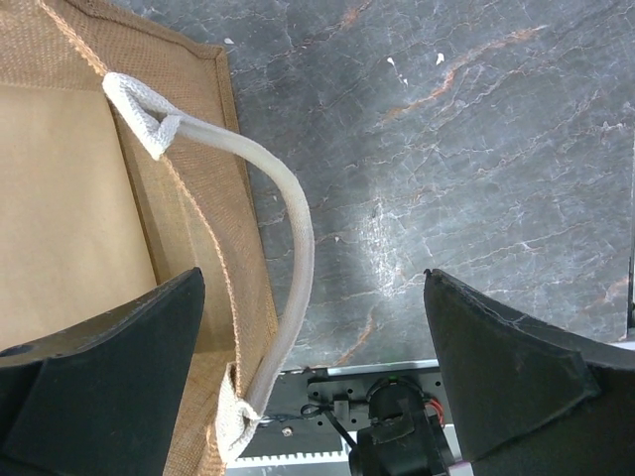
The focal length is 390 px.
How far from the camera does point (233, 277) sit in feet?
0.59

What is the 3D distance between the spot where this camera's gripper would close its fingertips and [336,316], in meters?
0.29

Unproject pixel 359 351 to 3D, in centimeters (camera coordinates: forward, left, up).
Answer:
(44.3, -4.9, -12.9)

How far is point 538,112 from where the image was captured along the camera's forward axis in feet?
1.24

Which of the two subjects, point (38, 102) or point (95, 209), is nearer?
point (38, 102)

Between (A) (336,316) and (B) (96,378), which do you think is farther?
(A) (336,316)

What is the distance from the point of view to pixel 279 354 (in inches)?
9.11

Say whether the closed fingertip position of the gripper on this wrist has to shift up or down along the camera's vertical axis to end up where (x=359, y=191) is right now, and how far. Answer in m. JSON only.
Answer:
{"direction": "up", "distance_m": 0.066}

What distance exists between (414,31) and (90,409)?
39.9 cm

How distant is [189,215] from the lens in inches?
16.50

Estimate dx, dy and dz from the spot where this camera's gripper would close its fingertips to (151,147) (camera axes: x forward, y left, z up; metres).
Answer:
(0.008, 0.066, 0.054)

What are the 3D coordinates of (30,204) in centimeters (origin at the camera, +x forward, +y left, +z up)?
(30.2, 22.6, 2.7)

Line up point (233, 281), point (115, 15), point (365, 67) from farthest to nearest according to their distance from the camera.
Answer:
point (365, 67)
point (115, 15)
point (233, 281)

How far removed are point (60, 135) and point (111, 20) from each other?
0.481ft

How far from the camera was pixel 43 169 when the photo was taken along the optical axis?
12.12 inches

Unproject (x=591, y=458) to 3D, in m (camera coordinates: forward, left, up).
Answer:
(0.064, -0.046, -0.036)

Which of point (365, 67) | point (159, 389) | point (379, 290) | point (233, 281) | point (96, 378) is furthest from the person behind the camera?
point (379, 290)

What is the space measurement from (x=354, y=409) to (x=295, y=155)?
0.972 feet

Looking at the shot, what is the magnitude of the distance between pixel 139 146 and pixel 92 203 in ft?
0.28

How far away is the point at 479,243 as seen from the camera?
1.340 ft

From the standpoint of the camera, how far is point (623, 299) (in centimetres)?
41.3

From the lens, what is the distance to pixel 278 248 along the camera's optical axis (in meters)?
0.42

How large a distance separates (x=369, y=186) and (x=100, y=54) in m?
0.28

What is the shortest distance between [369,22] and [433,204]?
0.620 feet

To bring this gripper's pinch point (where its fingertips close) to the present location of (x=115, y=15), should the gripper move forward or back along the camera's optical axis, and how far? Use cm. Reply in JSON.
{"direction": "forward", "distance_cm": 7.3}

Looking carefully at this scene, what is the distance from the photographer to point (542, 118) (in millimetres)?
378

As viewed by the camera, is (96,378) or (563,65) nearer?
(96,378)
